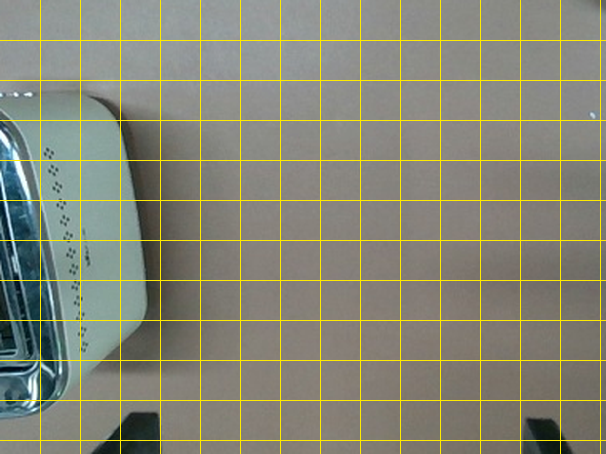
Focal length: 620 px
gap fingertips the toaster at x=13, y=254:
39.0 cm
